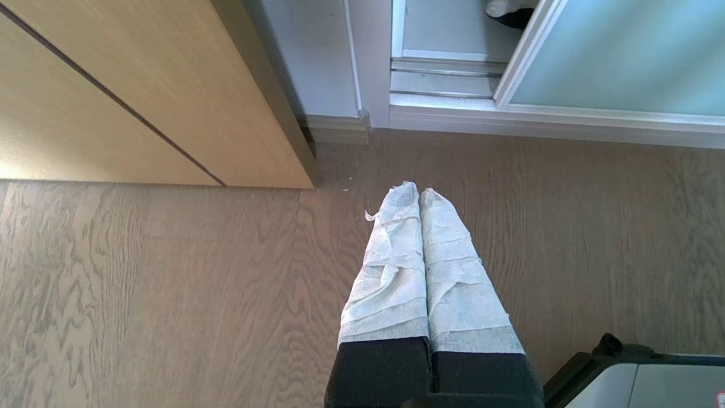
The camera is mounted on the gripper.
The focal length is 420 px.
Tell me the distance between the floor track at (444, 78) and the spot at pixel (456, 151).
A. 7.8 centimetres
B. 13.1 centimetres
B
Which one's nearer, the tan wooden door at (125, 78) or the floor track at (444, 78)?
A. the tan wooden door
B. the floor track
A
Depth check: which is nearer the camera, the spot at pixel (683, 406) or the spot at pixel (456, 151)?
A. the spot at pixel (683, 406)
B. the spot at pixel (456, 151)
A
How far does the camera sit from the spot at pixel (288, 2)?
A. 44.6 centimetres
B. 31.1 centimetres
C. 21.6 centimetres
A
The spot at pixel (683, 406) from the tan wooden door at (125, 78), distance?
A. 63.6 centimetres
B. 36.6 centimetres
A
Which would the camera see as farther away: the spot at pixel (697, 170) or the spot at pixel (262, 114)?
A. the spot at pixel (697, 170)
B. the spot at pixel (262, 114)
A
